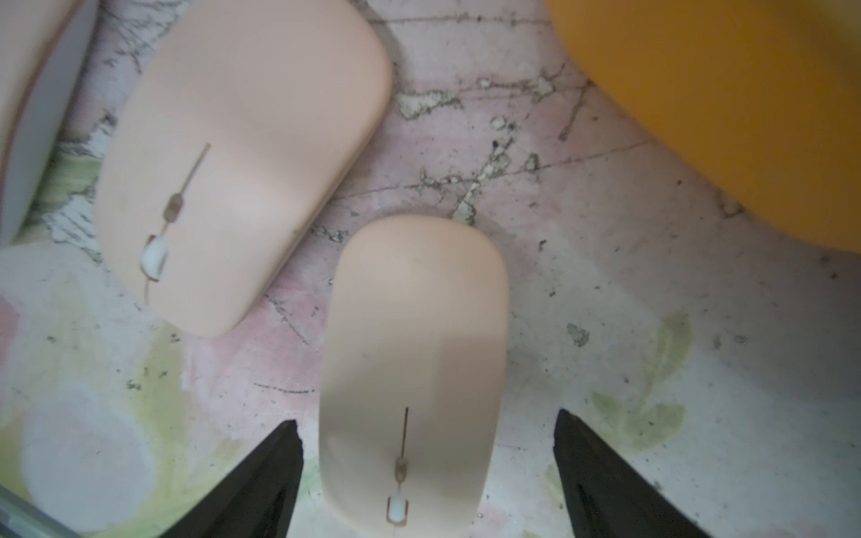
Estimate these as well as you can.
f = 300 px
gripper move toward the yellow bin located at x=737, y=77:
9.3 cm to the right; 9.4 cm up; 4.3 cm forward.
